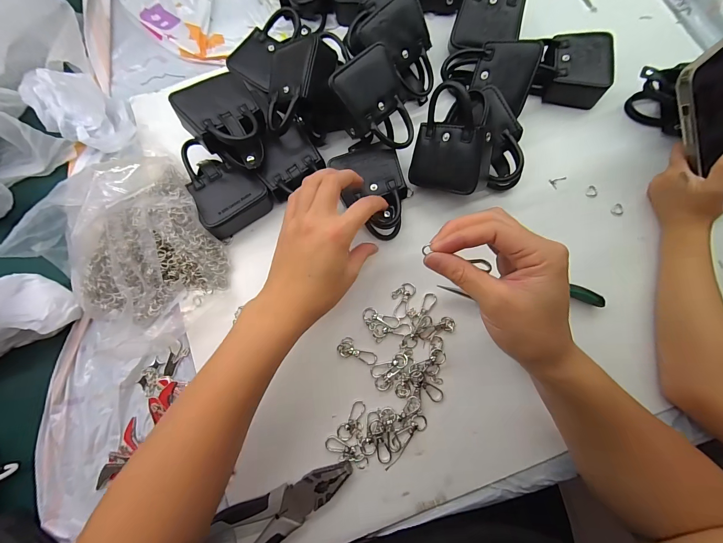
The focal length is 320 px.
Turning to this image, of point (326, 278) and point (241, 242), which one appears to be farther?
point (241, 242)

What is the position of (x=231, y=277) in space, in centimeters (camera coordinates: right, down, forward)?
(-14.5, 0.7, 35.1)

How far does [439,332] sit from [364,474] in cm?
15.5

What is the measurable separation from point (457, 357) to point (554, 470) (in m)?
0.132

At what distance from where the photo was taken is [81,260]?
325mm

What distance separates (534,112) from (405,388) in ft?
1.162

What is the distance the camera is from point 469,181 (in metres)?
0.302

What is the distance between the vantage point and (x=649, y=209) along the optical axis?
0.337 metres

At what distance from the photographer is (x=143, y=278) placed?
1.118ft

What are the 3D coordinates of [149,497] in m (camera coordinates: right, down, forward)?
(-0.139, 0.148, 0.207)

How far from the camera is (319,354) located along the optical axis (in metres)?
0.330

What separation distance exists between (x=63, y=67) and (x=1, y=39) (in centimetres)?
5.8

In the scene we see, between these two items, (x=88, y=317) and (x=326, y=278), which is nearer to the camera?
(x=326, y=278)

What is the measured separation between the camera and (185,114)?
12.30 inches

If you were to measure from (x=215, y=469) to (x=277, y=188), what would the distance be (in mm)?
261

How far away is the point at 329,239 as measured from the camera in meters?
0.258

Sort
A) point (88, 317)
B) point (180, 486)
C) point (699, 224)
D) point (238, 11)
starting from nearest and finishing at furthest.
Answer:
point (180, 486), point (699, 224), point (88, 317), point (238, 11)

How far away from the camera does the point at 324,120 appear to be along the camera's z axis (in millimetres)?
353

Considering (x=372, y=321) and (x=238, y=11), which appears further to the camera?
(x=238, y=11)

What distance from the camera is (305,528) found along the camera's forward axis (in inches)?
11.66

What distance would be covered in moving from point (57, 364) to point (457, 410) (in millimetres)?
420

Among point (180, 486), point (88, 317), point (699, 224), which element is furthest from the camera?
point (88, 317)

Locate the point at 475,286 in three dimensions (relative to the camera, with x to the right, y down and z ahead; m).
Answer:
(0.077, 0.010, 0.213)
